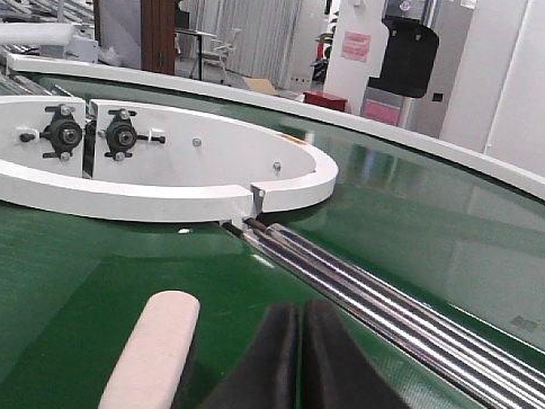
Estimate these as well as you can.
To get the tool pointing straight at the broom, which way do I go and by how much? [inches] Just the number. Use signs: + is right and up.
-3.2, -5.1
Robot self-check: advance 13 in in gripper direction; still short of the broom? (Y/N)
N
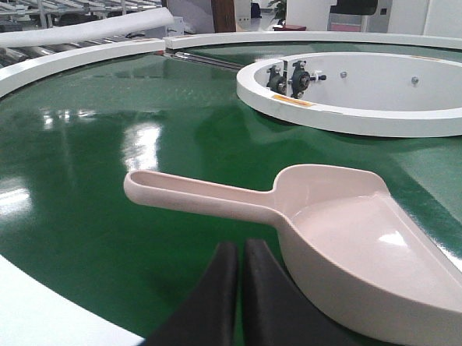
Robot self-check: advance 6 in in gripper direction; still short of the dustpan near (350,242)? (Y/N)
Y
